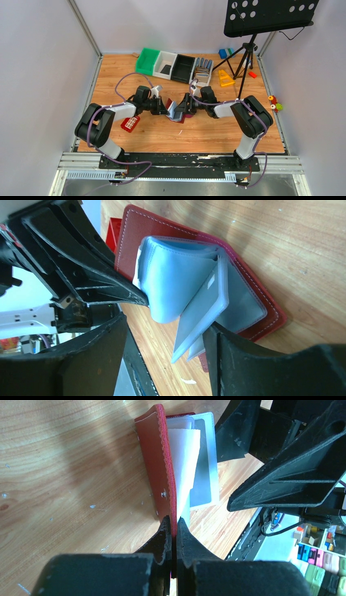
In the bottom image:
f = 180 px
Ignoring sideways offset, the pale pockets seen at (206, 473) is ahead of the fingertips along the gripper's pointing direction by 1.9 in.
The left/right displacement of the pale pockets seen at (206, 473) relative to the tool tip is 1.2 in right.
